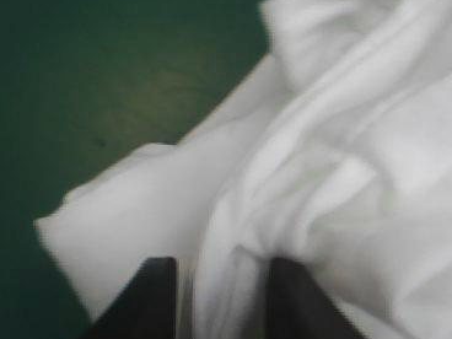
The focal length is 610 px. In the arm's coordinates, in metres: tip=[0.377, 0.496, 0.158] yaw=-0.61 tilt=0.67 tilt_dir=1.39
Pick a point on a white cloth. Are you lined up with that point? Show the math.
White cloth: pixel (414, 143)
Spot straight below the gripper: (221, 301)
Offset right in the image ~ 0.038 m
Offset up in the image ~ 0.031 m
Image right, in the arm's axes = (cos(yaw), sin(yaw)) = (cos(-0.61), sin(-0.61)) = (0.820, -0.573)
Image up, in the arm's axes = (-sin(yaw), cos(yaw)) = (0.573, 0.820)
Move = offset right * image right + offset up * image up = 0.038 * (0.820, -0.573) + 0.031 * (0.573, 0.820) = (0.049, 0.004) m
New position = tip + move = (0.377, 0.496) + (0.049, 0.004) = (0.426, 0.500) m
Distance to move = sqrt(0.049**2 + 0.004**2) = 0.049 m
Lined up (within 0.02 m)? 0.049 >= 0.02, so no
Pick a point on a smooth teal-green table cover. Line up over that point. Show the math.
Smooth teal-green table cover: pixel (28, 28)
Spot straight below the gripper: (221, 301)
Offset right in the image ~ -0.064 m
Offset up in the image ~ 0.075 m
Image right, in the arm's axes = (cos(yaw), sin(yaw)) = (cos(-0.61), sin(-0.61)) = (0.820, -0.573)
Image up, in the arm's axes = (-sin(yaw), cos(yaw)) = (0.573, 0.820)
Move = offset right * image right + offset up * image up = -0.064 * (0.820, -0.573) + 0.075 * (0.573, 0.820) = (-0.010, 0.098) m
New position = tip + move = (0.377, 0.496) + (-0.010, 0.098) = (0.367, 0.594) m
Distance to move = sqrt((-0.010)**2 + 0.098**2) = 0.099 m
Lined up already (within 0.02 m)? 0.099 >= 0.02, so no
